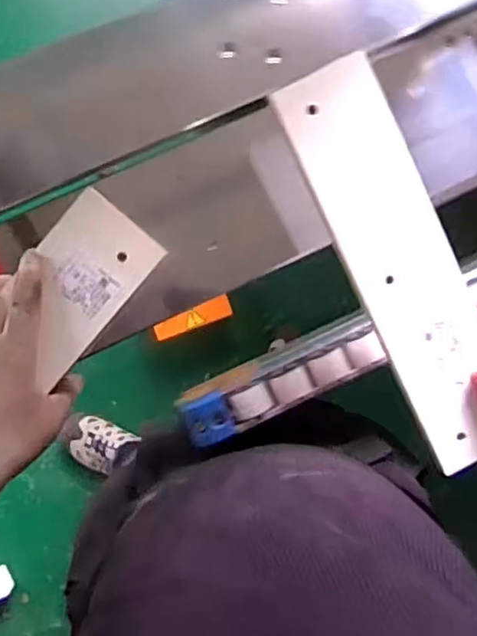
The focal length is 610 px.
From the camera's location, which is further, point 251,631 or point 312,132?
point 312,132

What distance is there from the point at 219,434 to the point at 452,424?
0.646ft

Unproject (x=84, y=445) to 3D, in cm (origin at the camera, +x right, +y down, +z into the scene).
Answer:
(-33.4, 27.6, 133.9)

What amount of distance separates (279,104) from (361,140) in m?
0.069

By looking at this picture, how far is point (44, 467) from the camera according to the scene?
53.62 inches

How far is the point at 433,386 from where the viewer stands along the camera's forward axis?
48.3cm

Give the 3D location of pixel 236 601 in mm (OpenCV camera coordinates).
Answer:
(-1, 162, 356)

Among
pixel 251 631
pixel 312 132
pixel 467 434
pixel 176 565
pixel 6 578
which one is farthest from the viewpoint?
pixel 6 578

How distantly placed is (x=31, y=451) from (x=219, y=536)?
0.149 meters

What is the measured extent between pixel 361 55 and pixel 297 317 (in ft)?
3.266

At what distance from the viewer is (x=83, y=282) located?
45.8 centimetres

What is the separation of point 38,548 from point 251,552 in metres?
1.154

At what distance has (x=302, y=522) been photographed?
401mm

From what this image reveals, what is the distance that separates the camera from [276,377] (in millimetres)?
552

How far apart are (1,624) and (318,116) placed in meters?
1.355

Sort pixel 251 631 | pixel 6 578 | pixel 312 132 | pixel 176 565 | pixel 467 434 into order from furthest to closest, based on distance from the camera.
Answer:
1. pixel 6 578
2. pixel 467 434
3. pixel 312 132
4. pixel 176 565
5. pixel 251 631

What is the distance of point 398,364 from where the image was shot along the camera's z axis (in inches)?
18.83

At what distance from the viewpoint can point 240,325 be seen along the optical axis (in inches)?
56.00

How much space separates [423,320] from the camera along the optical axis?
47.3 centimetres

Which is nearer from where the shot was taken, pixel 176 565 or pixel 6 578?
pixel 176 565

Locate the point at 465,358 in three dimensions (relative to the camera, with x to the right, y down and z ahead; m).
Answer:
(0.180, 0.032, 0.479)

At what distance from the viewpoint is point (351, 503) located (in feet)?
1.387

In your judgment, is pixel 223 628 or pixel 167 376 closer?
pixel 223 628
